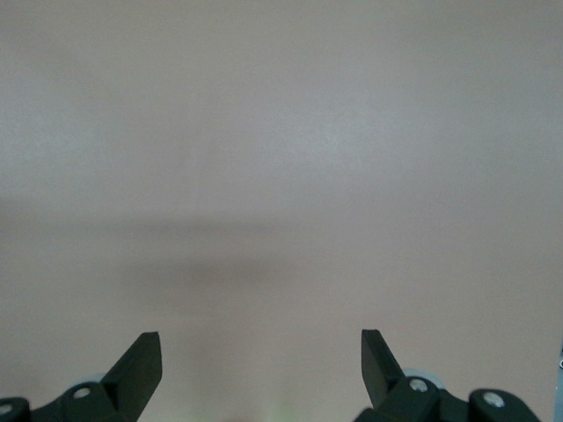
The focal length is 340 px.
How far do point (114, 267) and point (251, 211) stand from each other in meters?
0.297

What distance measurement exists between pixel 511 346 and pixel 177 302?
2.261ft

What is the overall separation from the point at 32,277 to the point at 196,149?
425 millimetres

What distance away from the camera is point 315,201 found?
660 mm

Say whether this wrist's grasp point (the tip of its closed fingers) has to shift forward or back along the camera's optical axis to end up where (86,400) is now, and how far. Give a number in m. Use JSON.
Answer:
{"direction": "back", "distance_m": 0.064}

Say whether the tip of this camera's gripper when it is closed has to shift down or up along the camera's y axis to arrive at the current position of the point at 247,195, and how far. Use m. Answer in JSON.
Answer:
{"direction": "up", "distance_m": 0.092}

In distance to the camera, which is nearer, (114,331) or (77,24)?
(77,24)

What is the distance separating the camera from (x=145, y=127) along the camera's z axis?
64.5cm

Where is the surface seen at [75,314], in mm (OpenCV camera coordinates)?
(-426, 209, 689)

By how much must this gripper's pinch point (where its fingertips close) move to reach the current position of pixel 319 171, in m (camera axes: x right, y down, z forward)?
(0.080, -0.137, 0.490)

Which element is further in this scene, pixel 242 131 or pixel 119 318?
pixel 119 318

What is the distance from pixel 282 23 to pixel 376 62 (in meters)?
0.187

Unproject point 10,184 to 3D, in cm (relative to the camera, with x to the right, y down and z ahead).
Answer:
(-53.5, -5.5, 65.9)

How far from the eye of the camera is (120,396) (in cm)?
11.7

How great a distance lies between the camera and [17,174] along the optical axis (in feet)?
2.154

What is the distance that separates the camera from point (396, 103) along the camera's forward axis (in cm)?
63.7

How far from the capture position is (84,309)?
0.688m

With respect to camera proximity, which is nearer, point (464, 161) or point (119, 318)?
point (464, 161)

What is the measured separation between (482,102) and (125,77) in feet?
2.206

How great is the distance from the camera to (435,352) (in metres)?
0.694

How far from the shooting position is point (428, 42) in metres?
0.623

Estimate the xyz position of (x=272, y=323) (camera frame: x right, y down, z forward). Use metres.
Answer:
(-0.023, 0.225, 0.690)

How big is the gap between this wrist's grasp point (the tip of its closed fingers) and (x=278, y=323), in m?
0.551

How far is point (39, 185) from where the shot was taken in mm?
659

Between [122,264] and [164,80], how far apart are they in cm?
36.7
